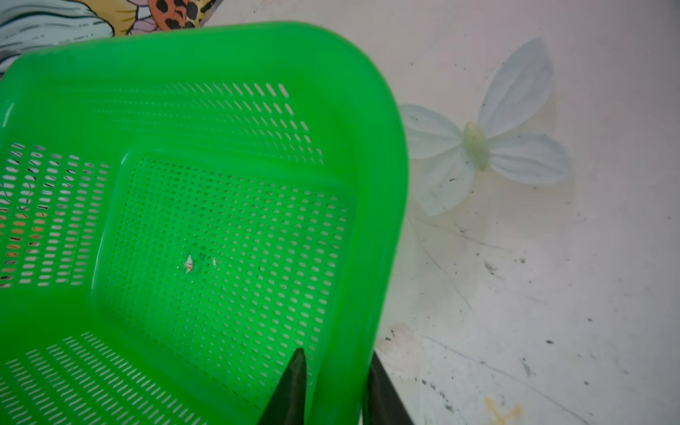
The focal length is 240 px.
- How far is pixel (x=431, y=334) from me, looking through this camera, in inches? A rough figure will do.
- ~6 inches
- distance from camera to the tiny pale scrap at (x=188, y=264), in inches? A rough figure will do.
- ~9 inches
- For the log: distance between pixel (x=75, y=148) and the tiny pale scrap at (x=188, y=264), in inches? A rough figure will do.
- ~6 inches
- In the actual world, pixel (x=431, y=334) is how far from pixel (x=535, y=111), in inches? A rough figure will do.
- ~6 inches
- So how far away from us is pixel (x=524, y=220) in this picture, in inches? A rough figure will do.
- ~6 inches
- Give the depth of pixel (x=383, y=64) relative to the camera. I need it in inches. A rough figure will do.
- ~7 inches
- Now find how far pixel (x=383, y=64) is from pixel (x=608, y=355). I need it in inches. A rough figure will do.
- ~9 inches
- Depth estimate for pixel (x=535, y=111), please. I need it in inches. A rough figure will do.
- ~6 inches
